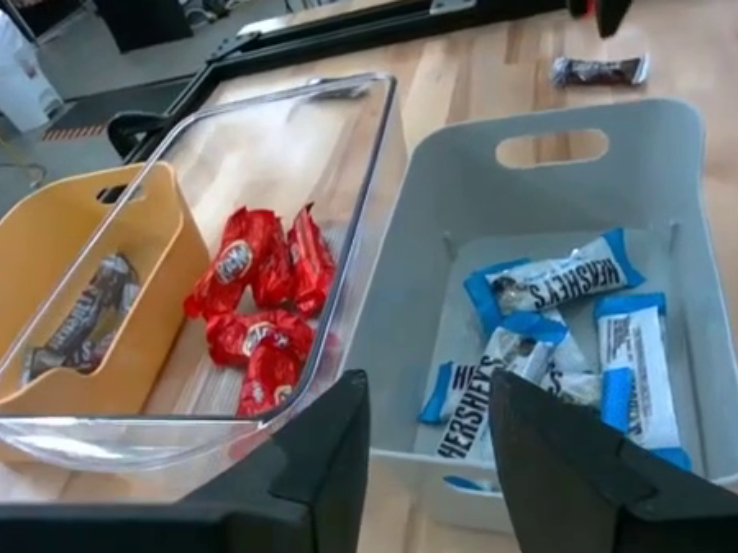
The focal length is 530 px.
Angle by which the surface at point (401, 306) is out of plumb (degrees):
4
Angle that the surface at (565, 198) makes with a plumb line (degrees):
6
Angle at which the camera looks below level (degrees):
42
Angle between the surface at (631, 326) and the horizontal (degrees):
17
